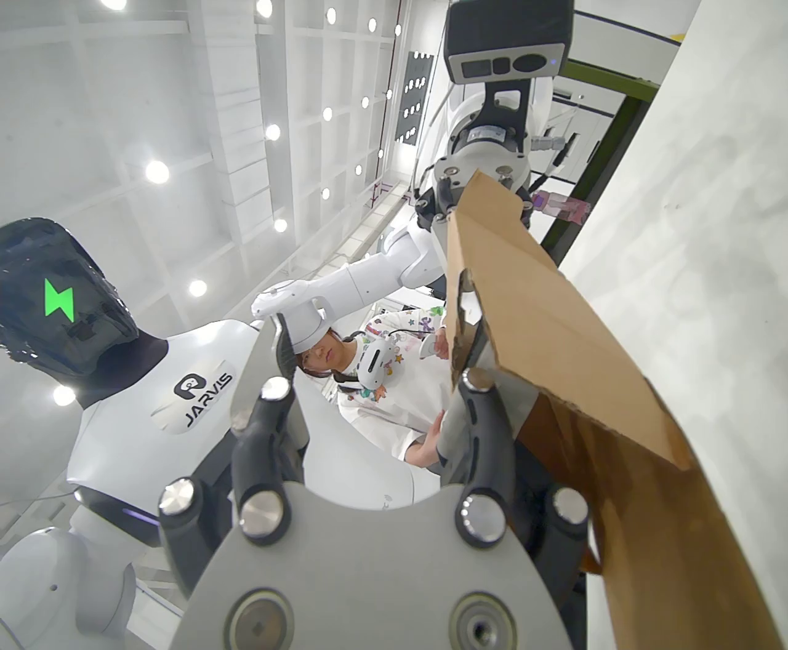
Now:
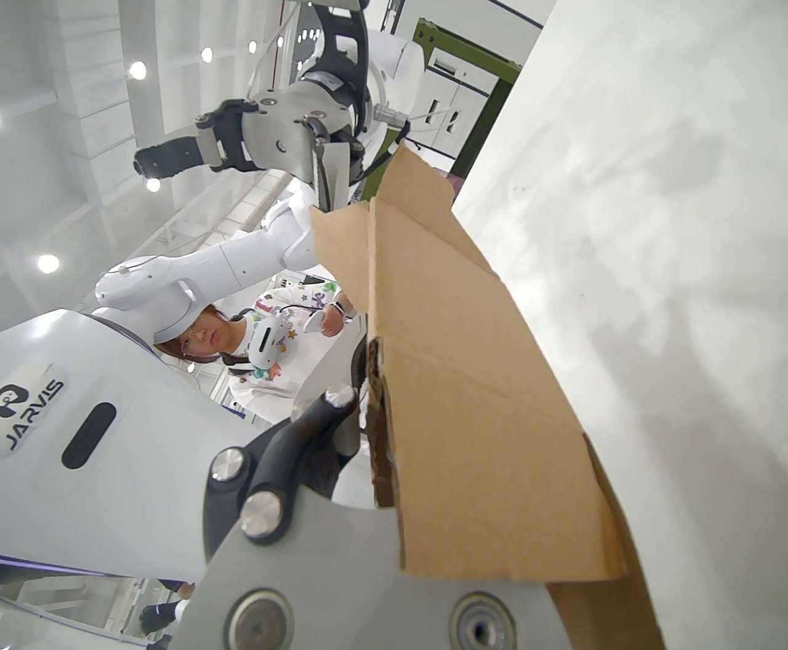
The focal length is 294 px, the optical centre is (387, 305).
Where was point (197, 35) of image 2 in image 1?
[320, 97]
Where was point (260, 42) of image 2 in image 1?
[371, 97]
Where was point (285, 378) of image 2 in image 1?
[390, 401]
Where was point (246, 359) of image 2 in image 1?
[355, 378]
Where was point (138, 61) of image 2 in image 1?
[273, 125]
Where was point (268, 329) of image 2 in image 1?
[377, 351]
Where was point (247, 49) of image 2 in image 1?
[360, 105]
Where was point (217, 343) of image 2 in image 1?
[331, 360]
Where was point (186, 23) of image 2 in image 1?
[311, 89]
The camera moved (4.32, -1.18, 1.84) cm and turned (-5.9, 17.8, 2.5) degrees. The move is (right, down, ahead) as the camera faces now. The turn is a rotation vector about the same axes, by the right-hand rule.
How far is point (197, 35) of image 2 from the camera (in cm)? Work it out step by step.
In image 1: (320, 97)
Lens distortion: too large to triangulate
Estimated depth ≈ 386.7 cm
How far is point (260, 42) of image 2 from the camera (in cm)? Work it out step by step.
In image 1: (371, 97)
Lens distortion: too large to triangulate
Estimated depth ≈ 500.0 cm
